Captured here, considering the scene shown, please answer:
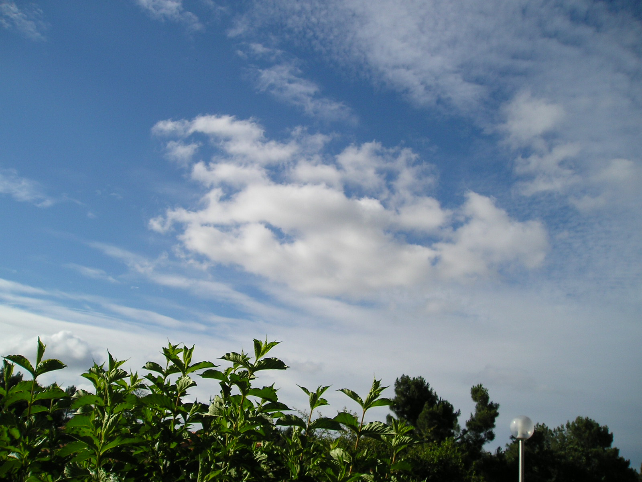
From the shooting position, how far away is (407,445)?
6.32 ft

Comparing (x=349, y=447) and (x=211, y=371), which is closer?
(x=211, y=371)

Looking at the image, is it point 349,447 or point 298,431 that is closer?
point 298,431

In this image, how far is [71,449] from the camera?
1.65m

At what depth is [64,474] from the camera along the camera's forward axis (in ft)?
5.06

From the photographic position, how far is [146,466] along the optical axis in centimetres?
176

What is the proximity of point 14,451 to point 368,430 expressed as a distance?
150cm

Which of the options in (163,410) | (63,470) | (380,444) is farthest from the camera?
(380,444)

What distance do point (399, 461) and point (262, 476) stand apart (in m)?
0.65

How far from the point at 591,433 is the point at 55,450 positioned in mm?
76810

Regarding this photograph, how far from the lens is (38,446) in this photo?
5.65ft

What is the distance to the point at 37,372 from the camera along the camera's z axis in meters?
1.77

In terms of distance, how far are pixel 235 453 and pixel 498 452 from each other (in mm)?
49980

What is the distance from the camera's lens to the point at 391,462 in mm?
2035

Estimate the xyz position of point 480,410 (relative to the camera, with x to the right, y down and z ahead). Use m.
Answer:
(17.98, 19.07, 45.75)

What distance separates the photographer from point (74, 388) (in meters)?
2.30

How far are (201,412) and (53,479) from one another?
1.98 ft

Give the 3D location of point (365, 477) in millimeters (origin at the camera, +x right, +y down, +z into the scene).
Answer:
(185, 989, 1701)

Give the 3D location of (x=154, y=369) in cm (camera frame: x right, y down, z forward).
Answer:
(-83, 64, 203)

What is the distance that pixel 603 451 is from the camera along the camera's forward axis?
186 feet

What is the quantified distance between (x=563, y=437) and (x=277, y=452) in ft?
261

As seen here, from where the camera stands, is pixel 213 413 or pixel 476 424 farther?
pixel 476 424

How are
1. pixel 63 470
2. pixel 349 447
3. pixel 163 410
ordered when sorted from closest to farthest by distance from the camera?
pixel 63 470, pixel 163 410, pixel 349 447
